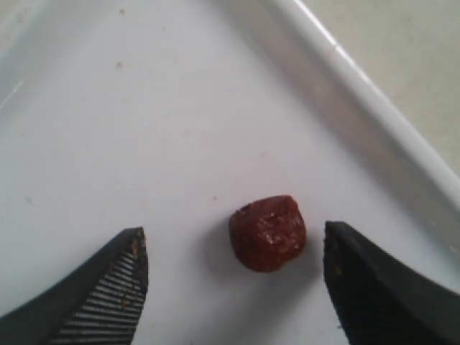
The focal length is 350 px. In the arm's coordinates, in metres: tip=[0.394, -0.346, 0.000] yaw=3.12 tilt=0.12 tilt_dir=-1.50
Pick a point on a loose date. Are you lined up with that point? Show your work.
Loose date: pixel (267, 233)
Going straight down, the gripper lands at: (233, 250)
Offset right in the image ≈ 0.011 m
Offset up in the image ≈ 0.009 m
Image right, in the arm's axes = (cos(yaw), sin(yaw)) = (cos(3.12), sin(3.12)) = (-1.000, 0.022)
Image up, in the arm's axes = (-sin(yaw), cos(yaw)) = (-0.022, -1.000)
Move = offset right · image right + offset up · image up = 0.011 · (-1.000, 0.022) + 0.009 · (-0.022, -1.000) = (-0.011, -0.009) m
New position = tip + move = (0.394, -0.346) + (-0.011, -0.009) = (0.383, -0.355) m
Length of the move = √((-0.011)² + (-0.009)²) = 0.014 m
Lined up (within 0.02 m)? 0.014 < 0.02, so yes
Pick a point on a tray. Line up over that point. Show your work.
Tray: pixel (345, 72)
Going straight down, the gripper lands at: (233, 250)
Offset right in the image ≈ 0.036 m
Offset up in the image ≈ 0.059 m
Image right, in the arm's axes = (cos(yaw), sin(yaw)) = (cos(3.12), sin(3.12)) = (-1.000, 0.022)
Image up, in the arm's axes = (-sin(yaw), cos(yaw)) = (-0.022, -1.000)
Move = offset right · image right + offset up · image up = 0.036 · (-1.000, 0.022) + 0.059 · (-0.022, -1.000) = (-0.037, -0.058) m
New position = tip + move = (0.394, -0.346) + (-0.037, -0.058) = (0.357, -0.404) m
Length of the move = √((-0.037)² + (-0.058)²) = 0.069 m
Lined up already (within 0.02 m)? 0.069 ≥ 0.02, so no
